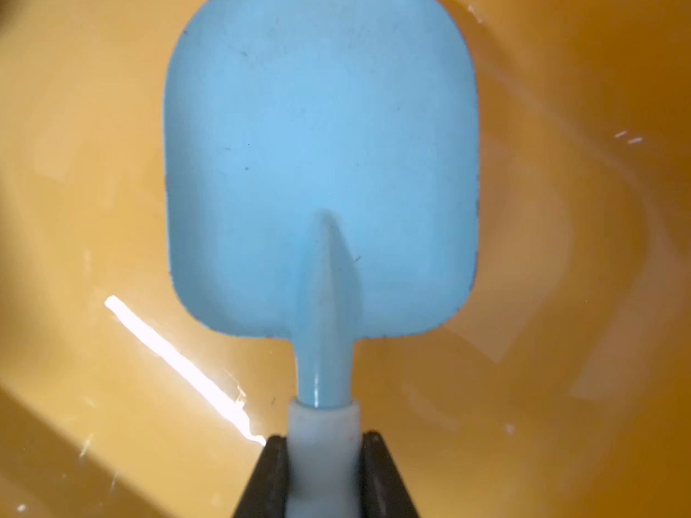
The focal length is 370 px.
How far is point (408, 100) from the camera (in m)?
0.094
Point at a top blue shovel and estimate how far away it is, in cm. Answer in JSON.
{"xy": [323, 129], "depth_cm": 9.3}
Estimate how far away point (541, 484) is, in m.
0.117
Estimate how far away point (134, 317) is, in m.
0.117
